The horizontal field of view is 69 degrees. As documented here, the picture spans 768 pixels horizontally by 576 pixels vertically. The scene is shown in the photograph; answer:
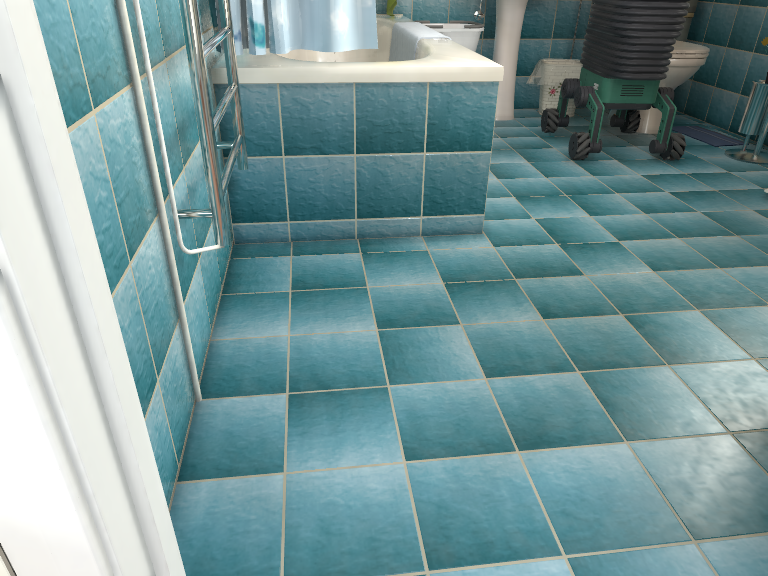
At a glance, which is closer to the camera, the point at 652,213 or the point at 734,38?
the point at 652,213

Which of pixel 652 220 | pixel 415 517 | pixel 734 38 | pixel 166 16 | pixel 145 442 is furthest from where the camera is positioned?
pixel 734 38

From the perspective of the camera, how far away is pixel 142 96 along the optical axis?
796 mm

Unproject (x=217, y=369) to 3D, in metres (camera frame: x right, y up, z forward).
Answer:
(-0.344, -0.168, 1.159)

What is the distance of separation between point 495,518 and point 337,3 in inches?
48.61

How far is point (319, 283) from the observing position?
4.845 ft

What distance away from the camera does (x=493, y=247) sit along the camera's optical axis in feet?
5.519

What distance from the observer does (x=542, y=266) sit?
1578 millimetres

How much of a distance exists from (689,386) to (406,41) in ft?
5.545

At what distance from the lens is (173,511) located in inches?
33.80

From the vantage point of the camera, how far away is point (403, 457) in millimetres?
960

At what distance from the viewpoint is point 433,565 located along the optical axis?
787 millimetres

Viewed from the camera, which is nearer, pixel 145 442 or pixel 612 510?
pixel 145 442

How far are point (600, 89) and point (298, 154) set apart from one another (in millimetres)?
1524

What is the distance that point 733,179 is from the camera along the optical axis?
7.409 ft

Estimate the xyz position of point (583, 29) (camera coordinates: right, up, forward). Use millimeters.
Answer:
(1116, 1447, 3139)

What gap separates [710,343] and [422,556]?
0.864 m

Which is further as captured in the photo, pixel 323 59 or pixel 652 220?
pixel 323 59

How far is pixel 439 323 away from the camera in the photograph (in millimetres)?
1320

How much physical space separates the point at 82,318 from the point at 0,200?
97 millimetres

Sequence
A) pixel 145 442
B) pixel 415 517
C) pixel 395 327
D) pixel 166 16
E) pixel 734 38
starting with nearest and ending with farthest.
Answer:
pixel 145 442
pixel 415 517
pixel 166 16
pixel 395 327
pixel 734 38

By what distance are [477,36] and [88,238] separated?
2824mm

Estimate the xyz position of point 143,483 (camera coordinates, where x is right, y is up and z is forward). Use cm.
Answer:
(-17.8, -14.5, 41.5)
